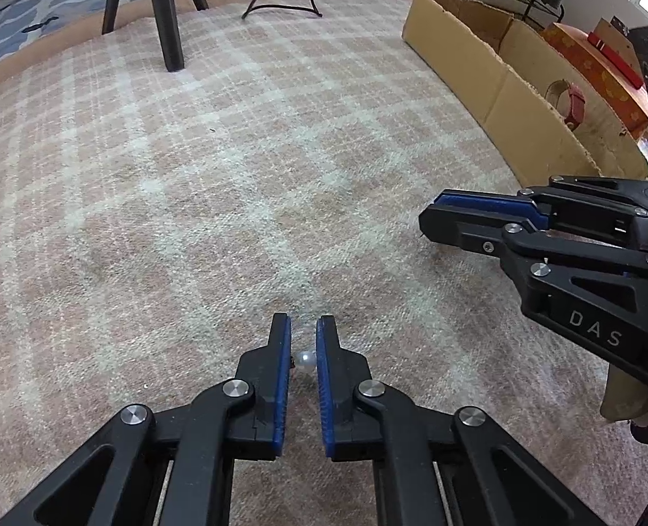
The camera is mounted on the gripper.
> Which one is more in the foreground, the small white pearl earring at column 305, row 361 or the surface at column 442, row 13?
The small white pearl earring at column 305, row 361
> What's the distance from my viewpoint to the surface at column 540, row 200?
5.2 inches
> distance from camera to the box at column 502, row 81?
7.3 inches
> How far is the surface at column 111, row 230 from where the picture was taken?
5.4 inches
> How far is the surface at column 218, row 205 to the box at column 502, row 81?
8.3 inches
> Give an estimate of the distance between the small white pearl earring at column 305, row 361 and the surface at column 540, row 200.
5.2 inches
